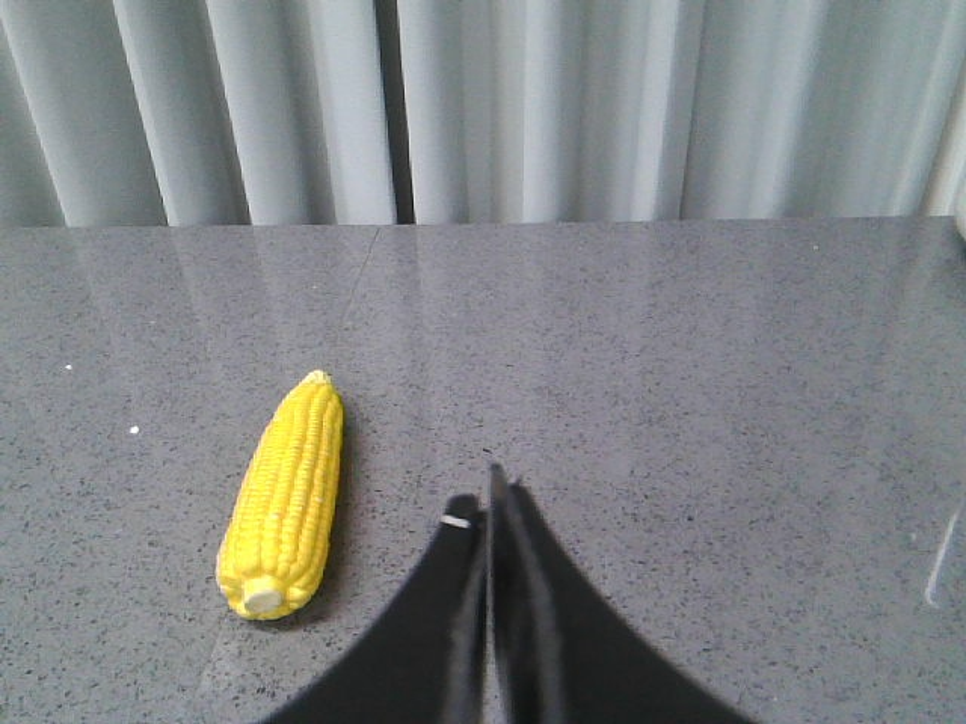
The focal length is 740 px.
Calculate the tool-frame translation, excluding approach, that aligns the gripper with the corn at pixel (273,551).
In the tool frame, pointing the fingers straight at the corn at pixel (273,551) calls for a shift of 98 millimetres to the left and 138 millimetres down.
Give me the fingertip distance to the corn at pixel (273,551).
From the end effector fingertips to the corn at pixel (273,551) it is 253 millimetres.
